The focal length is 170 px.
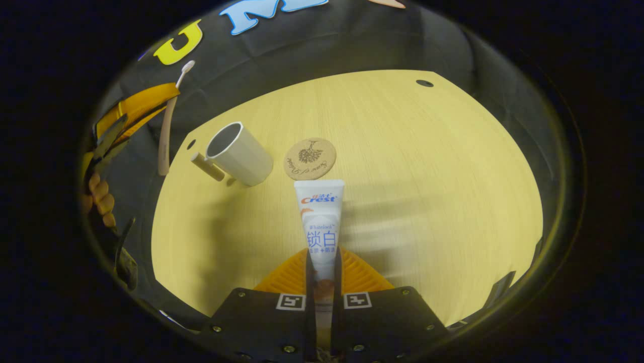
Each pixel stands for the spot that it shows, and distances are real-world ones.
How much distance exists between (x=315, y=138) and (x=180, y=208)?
383mm

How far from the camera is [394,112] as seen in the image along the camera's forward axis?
261 mm

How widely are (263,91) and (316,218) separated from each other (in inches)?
23.72

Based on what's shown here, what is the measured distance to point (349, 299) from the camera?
2.71 inches

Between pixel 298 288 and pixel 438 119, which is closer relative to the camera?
pixel 298 288

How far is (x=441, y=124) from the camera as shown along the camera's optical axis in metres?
0.219

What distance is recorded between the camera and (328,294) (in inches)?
4.74

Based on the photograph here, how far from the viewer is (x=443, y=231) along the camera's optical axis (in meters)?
0.158

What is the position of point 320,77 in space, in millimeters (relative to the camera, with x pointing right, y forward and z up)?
(9, 427, 460)

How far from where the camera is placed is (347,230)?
196 mm

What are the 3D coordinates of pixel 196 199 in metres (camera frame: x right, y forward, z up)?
(-0.281, 0.309, -0.006)

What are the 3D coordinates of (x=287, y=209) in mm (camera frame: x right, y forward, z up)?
(-43, 233, -20)

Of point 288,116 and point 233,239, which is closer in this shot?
point 233,239

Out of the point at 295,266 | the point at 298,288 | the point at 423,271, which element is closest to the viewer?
the point at 298,288

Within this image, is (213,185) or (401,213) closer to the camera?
(401,213)

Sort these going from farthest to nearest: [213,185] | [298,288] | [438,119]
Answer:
[213,185], [438,119], [298,288]

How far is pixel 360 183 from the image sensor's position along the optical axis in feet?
0.716

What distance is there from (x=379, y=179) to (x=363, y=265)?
140 mm

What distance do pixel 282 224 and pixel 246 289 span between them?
15.3cm

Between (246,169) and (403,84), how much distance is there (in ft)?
1.467

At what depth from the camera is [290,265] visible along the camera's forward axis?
0.385 feet

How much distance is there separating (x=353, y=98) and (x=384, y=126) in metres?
0.137

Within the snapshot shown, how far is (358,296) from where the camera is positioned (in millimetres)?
71
